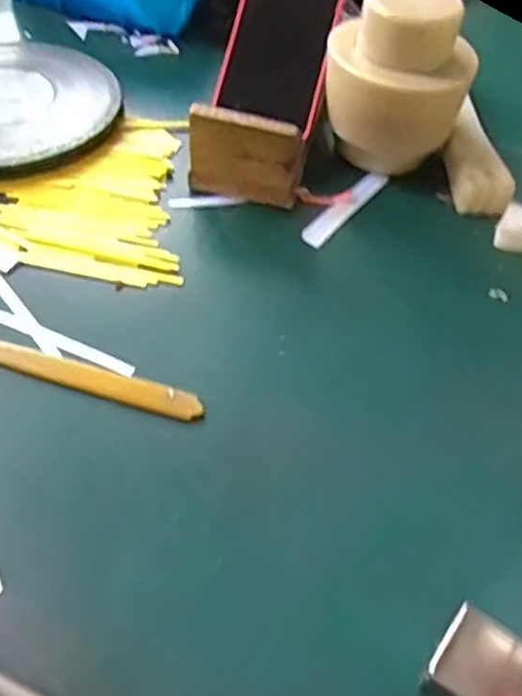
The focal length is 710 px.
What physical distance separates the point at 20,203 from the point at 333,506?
31.6cm

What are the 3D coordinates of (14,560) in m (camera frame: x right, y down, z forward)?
(-0.121, 0.105, 0.352)

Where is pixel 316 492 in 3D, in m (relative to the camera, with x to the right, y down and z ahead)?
(0.032, 0.084, 0.412)

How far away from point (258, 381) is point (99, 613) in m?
0.16

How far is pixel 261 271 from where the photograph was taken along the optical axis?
0.49 metres

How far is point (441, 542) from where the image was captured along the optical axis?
0.40m

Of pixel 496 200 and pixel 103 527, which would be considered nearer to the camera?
pixel 103 527

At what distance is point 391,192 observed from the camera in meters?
0.56

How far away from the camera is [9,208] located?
519 mm

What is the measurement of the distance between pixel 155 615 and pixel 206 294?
0.696ft

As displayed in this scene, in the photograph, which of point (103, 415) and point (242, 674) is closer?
point (242, 674)

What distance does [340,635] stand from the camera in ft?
1.19

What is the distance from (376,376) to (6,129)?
0.35 metres

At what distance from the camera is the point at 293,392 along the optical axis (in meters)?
0.44

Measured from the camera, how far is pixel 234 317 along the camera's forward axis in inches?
18.36

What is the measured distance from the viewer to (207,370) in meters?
0.44

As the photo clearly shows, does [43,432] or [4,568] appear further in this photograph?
[43,432]

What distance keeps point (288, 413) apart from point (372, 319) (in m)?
0.10

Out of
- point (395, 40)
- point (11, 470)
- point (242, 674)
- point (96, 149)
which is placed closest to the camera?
point (242, 674)

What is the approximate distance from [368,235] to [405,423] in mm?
156

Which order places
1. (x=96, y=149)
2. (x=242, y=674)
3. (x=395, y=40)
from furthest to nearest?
(x=96, y=149), (x=395, y=40), (x=242, y=674)

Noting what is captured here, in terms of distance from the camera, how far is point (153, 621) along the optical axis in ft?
1.13

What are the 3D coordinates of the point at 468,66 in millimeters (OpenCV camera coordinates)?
(155, -210, 527)
